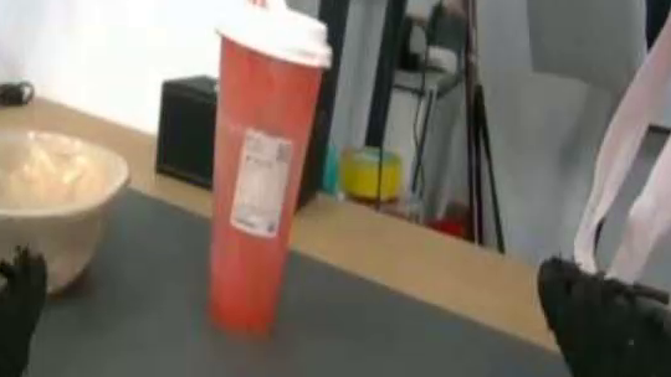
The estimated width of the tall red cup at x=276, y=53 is 0.068 m.
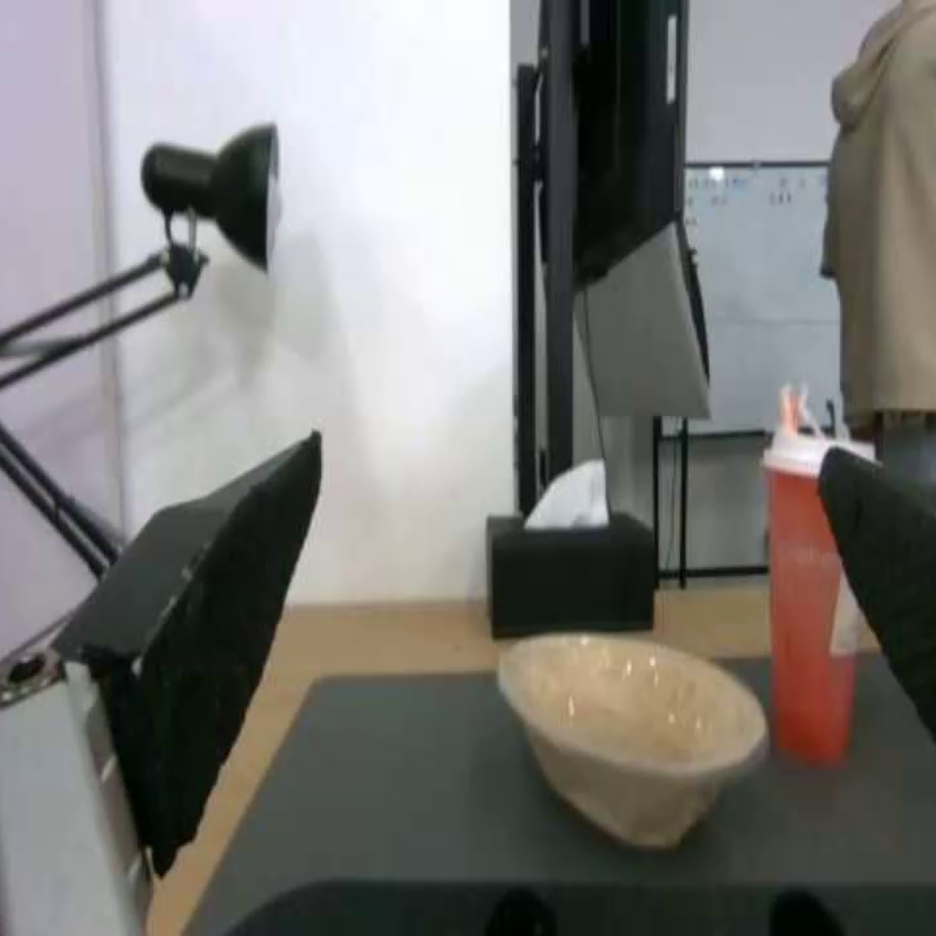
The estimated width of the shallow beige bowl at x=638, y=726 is 0.175 m.
